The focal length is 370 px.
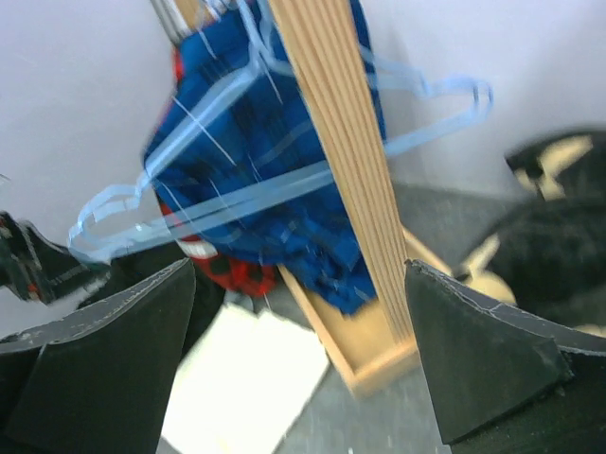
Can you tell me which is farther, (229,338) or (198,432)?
(229,338)

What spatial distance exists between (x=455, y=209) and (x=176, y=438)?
2.120 feet

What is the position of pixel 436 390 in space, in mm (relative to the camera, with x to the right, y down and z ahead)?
(42, 51, 116)

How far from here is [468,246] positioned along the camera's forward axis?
677mm

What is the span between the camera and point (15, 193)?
0.73m

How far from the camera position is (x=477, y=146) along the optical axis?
699 millimetres

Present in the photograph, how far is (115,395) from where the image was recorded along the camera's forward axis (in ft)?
0.28

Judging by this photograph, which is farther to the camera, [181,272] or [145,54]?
[145,54]

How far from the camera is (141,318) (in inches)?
3.92

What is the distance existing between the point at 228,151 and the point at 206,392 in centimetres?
38.5

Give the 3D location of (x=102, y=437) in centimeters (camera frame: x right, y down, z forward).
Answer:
(-4.5, 4.7, 8.2)

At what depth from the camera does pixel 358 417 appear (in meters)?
0.53

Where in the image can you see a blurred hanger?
[218,201]

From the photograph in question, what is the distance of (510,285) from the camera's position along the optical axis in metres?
0.52

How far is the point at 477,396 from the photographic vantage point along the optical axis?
3.49 inches

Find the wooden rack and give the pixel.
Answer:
[331,142]

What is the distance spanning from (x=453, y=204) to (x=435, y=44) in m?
0.31

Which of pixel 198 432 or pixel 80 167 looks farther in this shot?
pixel 80 167

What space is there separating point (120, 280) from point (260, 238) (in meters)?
0.35
